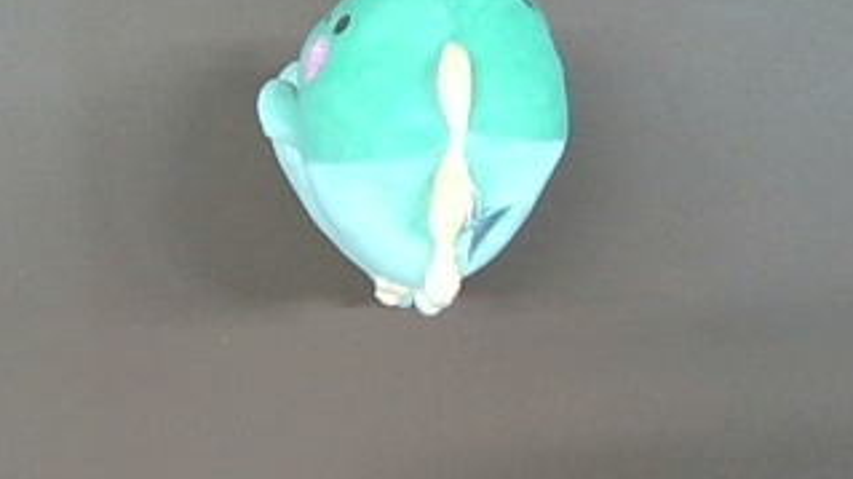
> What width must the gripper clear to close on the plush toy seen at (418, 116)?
11.5 centimetres wide.
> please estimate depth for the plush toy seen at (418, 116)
Its depth is about 36.3 centimetres.
